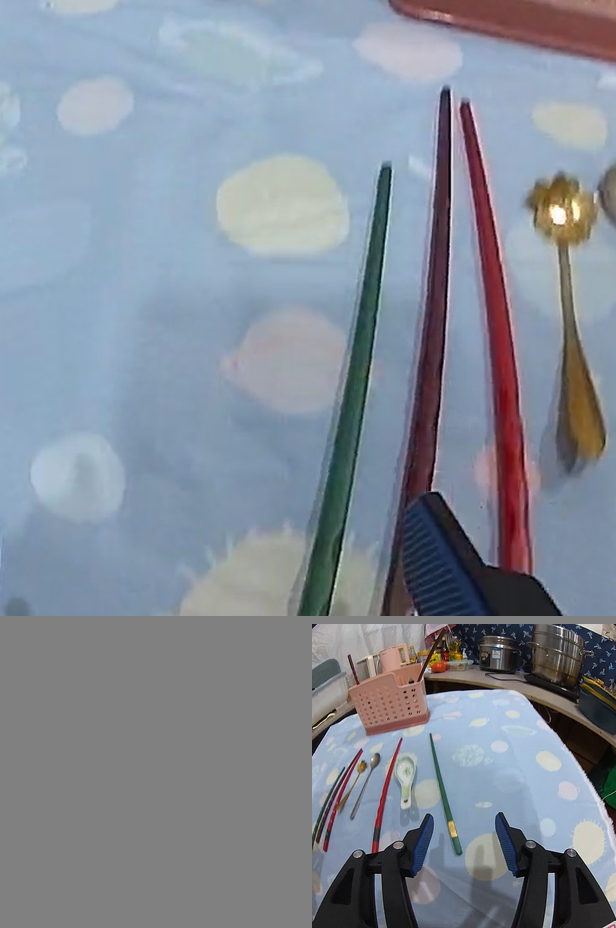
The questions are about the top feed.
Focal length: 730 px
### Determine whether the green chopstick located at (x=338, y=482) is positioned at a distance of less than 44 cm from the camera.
yes

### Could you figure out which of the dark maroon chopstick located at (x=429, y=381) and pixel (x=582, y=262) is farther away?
Pixel (x=582, y=262), by depth.

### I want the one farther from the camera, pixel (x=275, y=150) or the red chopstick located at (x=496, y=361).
Pixel (x=275, y=150), it's more distant.

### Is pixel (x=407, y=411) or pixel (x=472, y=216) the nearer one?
It's pixel (x=407, y=411).

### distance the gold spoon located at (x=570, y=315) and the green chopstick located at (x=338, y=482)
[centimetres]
roughly 10.2 cm

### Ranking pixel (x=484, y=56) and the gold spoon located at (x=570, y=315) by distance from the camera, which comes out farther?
It's pixel (x=484, y=56).

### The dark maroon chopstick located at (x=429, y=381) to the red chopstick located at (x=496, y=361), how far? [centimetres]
Approximately 2.4 cm.

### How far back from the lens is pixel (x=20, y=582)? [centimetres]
The depth is 16.1 cm.

